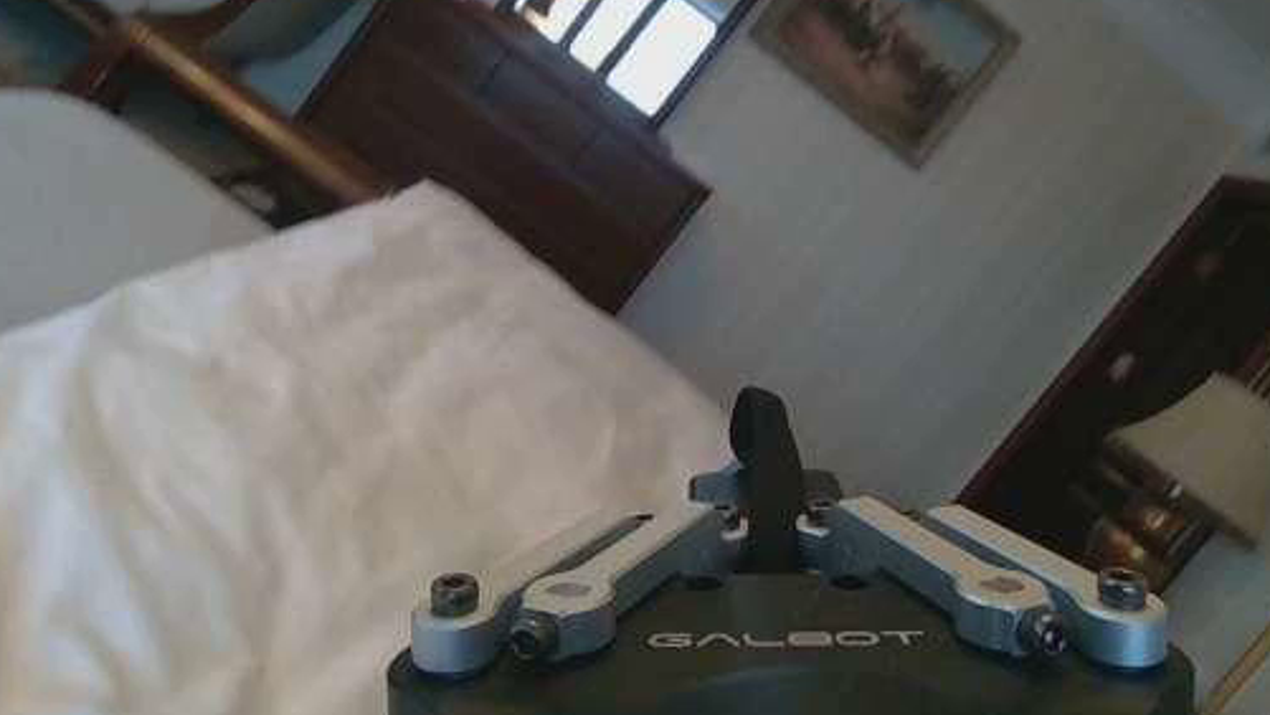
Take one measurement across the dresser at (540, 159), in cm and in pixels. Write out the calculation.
True size ≈ 113.6 cm
Edges: (357, 33), (668, 248)
Size in pixels = √((668 − 357)² + (248 − 33)²) = 378 px
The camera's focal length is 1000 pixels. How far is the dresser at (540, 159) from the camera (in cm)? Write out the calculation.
Depth = focal length × true size ÷ size in pixels = 1000 × 113.6 ÷ 378 = 300.5 cm
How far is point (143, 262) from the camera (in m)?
1.151
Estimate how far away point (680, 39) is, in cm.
348.6
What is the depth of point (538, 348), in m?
1.231
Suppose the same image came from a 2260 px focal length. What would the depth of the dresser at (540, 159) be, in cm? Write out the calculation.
Depth = focal length × true size ÷ size in pixels = 2260 × 113.6 ÷ 378 = 679.2 cm
